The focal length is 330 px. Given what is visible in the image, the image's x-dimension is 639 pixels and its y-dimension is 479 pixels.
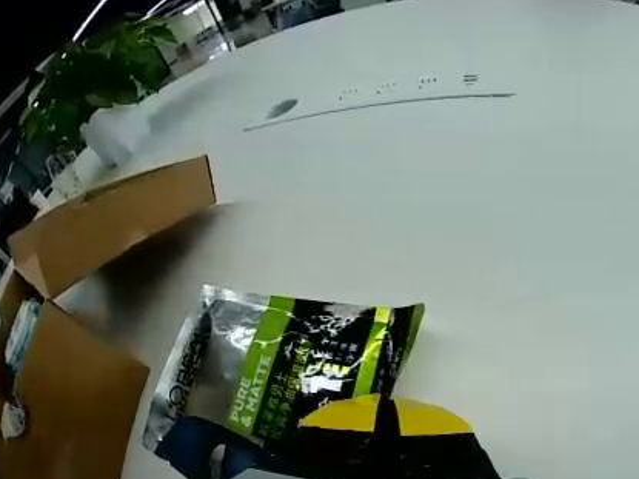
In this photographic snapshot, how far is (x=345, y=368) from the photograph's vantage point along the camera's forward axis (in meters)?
0.136

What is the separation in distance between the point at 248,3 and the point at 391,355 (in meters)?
6.461

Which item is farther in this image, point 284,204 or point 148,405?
point 284,204

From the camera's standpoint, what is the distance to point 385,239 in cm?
17.9

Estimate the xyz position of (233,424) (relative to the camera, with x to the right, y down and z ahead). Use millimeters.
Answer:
(-48, 92, 142)

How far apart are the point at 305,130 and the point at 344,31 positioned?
1.305ft

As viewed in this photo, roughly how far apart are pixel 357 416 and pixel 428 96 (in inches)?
10.61

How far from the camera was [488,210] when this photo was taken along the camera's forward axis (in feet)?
0.530

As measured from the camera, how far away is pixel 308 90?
0.379 metres

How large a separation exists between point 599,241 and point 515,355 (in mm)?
78

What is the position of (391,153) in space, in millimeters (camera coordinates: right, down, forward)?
(51, -63, 227)

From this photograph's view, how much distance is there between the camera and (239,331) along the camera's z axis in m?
0.175

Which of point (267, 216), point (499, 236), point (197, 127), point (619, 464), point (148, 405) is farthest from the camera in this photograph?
point (197, 127)

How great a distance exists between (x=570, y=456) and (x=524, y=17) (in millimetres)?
569

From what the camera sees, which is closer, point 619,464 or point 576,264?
point 619,464

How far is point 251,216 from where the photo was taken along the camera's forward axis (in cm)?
24.6

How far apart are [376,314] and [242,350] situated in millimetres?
76

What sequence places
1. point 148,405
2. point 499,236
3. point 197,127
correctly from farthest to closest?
point 197,127
point 148,405
point 499,236

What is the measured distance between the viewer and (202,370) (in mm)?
171

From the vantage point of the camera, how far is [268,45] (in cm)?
74.3

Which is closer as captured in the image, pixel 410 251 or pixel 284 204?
pixel 410 251

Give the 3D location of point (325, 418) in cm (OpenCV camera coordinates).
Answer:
(0.0, 5.3, 8.6)

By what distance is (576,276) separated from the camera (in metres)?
0.116
